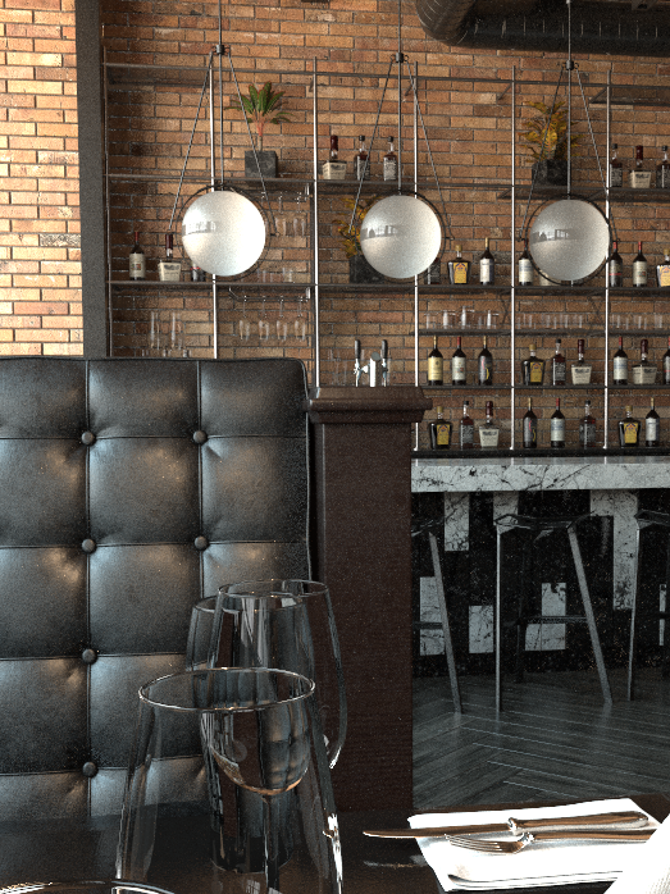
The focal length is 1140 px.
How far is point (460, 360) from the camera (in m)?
6.64
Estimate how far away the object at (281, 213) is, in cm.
634.3
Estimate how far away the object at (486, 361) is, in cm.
668.4
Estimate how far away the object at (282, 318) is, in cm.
638.3
